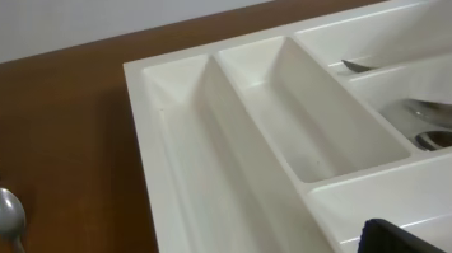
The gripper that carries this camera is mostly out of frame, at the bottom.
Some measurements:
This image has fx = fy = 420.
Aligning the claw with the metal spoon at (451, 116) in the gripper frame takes 243 millimetres right and 95 millimetres down.
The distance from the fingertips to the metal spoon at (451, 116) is 351 millimetres.
